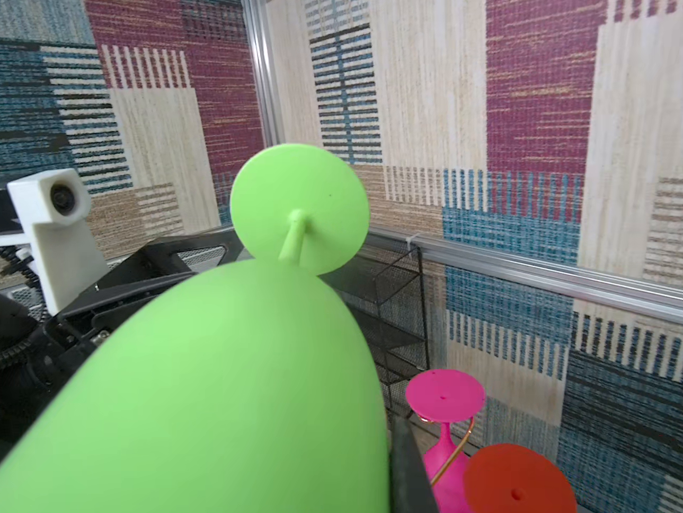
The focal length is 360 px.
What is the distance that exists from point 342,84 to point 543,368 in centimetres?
58.1

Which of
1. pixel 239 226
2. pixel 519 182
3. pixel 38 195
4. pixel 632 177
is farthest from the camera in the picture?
pixel 519 182

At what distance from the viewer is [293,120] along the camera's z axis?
0.794 m

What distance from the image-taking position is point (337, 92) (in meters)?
0.674

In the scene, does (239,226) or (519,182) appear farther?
(519,182)

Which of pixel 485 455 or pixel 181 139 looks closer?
pixel 485 455

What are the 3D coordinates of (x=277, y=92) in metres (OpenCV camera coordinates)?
(-0.136, -0.342, 0.805)

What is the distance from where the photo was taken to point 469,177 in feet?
1.755

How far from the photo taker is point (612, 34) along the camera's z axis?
350 millimetres

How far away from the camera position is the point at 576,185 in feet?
1.410

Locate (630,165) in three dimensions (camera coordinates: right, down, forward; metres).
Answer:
(0.342, -0.100, 0.380)

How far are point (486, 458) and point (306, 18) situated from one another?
0.714 metres

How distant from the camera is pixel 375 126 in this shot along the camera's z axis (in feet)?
2.072

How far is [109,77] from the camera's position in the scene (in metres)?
0.632

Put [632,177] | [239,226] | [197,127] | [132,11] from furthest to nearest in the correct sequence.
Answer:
[197,127] > [132,11] > [632,177] > [239,226]

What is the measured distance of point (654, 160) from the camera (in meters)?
0.362

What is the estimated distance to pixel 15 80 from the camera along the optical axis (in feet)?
1.843

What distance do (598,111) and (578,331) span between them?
292 mm

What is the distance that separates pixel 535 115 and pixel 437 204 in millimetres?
205

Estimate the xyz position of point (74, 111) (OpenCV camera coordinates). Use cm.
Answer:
(-41.1, -21.4, 61.1)

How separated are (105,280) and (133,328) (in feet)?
0.743

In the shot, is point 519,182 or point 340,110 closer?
point 519,182

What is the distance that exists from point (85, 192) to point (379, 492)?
0.286 meters
